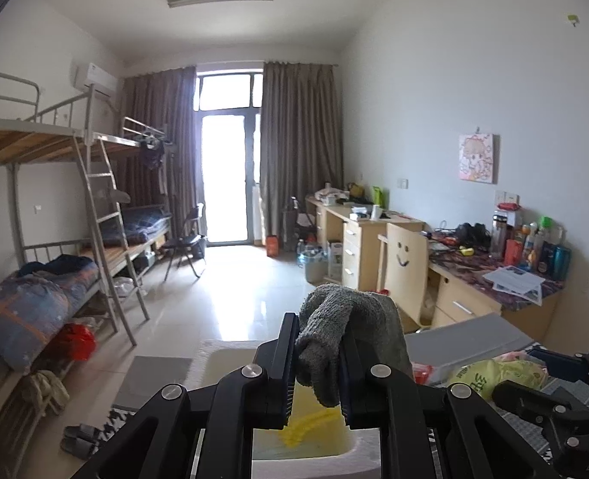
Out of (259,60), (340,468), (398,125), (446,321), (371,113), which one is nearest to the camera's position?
(340,468)

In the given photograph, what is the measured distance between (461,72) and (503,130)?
55.2 cm

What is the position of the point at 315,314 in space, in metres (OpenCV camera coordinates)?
(0.008, 0.030, 0.104)

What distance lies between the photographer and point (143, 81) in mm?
2934

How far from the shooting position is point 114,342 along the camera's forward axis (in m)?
1.51

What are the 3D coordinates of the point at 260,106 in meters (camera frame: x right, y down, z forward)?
(-0.524, -1.921, 3.483)

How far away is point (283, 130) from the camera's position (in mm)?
3481

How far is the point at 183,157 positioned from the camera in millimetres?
3302

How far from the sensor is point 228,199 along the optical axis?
3756 millimetres

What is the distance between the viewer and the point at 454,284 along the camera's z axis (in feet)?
2.85

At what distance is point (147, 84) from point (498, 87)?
411.9 centimetres

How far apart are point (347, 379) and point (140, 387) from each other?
1.597 ft

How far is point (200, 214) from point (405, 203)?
6.935 ft

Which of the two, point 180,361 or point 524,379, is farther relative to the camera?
point 180,361

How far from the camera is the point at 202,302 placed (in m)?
2.24

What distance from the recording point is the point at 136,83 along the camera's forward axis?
2915mm

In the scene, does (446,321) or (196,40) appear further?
(196,40)

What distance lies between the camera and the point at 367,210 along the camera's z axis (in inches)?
79.51

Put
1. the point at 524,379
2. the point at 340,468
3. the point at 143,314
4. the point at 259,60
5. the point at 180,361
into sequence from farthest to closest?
1. the point at 259,60
2. the point at 143,314
3. the point at 180,361
4. the point at 340,468
5. the point at 524,379

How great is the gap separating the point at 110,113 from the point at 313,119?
3041 mm

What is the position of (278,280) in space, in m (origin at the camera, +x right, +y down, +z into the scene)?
(-0.165, 0.424, 2.693)

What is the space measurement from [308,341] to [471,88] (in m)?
1.83

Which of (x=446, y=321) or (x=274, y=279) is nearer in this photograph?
(x=446, y=321)
